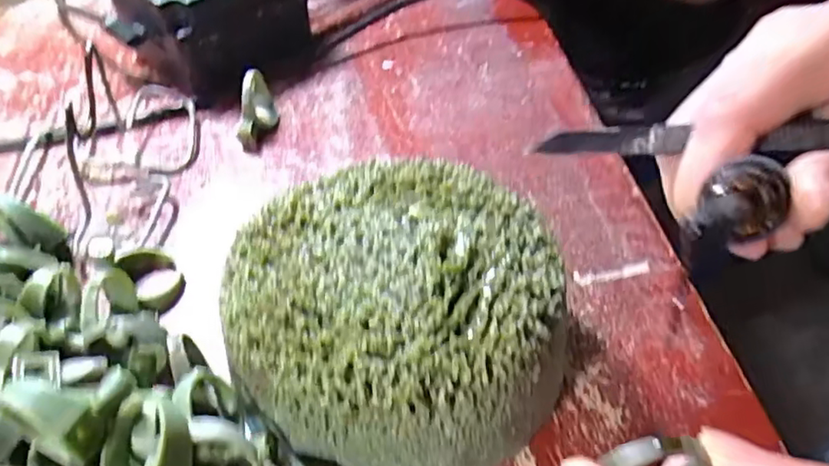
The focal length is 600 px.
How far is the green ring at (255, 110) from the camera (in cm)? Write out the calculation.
Endpoints: (259, 70), (250, 152)
Physical span ≈ 3.9 cm
Span in the image = √((259 - 250)² + (152 - 70)²) = 82 px
Depth = focal length · physical span / span in the image = 600 · 3.9 / 82 = 28.5 cm
